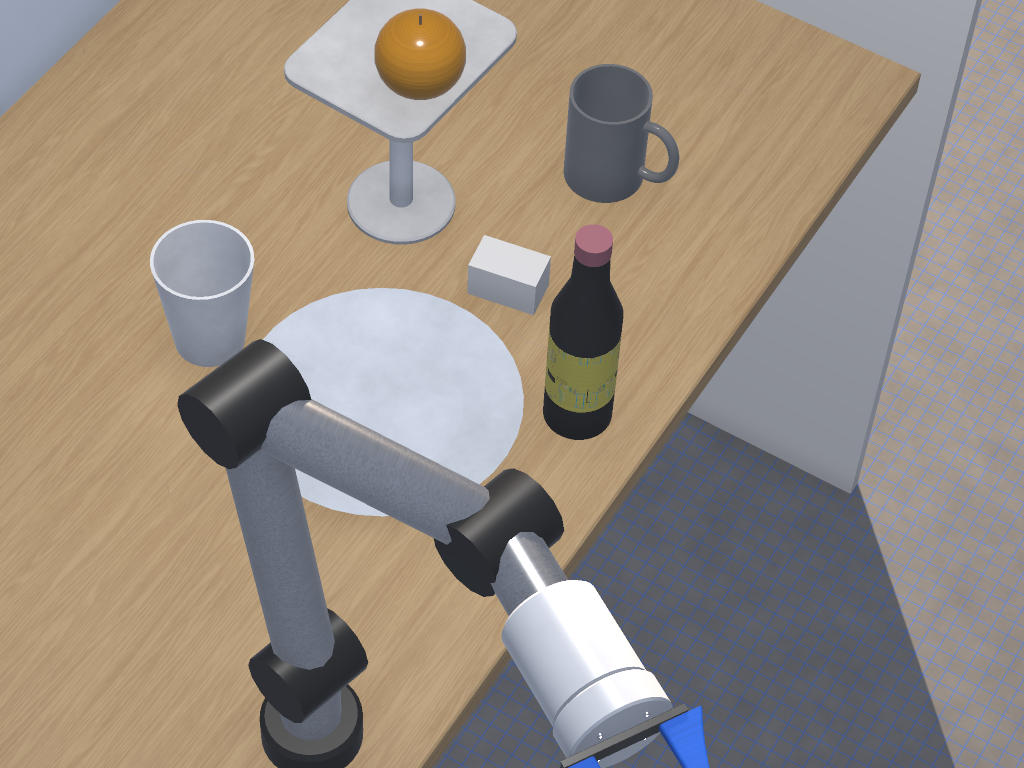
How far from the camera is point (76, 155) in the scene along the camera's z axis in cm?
231.3

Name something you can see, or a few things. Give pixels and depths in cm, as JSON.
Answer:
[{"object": "cup", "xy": [204, 273], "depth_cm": 216.9}, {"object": "plate", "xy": [406, 379], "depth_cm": 216.5}]

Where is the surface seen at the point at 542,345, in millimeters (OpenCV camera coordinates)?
(27, -34, 2198)

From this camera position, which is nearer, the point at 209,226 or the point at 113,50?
the point at 209,226

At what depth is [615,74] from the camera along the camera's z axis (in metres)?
2.268

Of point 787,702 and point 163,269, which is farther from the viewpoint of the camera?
point 787,702

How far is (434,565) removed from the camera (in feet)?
6.746

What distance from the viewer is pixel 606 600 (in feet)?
9.897

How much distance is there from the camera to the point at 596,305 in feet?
6.595

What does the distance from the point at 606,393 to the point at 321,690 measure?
40.1 centimetres

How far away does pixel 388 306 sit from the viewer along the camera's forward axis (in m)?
2.203

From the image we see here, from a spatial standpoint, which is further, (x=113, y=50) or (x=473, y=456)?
(x=113, y=50)

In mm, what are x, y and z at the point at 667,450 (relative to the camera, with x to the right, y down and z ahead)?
(197, 84, 3154)

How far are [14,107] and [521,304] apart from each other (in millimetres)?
530

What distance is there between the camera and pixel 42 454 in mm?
2109

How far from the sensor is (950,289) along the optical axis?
3.330 metres

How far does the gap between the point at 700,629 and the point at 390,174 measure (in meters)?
0.950

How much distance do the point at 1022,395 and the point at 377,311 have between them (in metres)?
1.291
